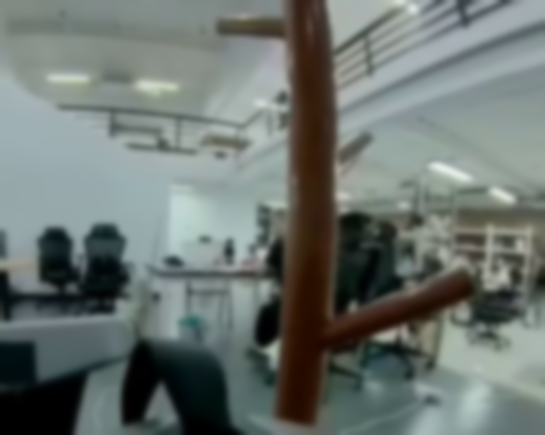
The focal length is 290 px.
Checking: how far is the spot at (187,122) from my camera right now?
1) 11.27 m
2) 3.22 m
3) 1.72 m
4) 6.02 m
4)
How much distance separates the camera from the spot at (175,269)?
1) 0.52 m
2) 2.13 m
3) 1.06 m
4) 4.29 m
2)
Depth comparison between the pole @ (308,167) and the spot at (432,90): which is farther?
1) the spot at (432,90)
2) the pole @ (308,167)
1)
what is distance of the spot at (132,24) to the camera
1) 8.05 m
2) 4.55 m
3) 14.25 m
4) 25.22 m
2)
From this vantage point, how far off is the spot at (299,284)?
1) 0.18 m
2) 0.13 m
1)
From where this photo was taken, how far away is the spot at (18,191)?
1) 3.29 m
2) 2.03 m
1)
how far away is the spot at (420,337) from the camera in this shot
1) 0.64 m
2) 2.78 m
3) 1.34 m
2)
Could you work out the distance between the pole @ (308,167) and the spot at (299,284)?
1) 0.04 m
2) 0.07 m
2)
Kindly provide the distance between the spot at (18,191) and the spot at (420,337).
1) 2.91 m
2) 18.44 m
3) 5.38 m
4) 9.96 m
3)
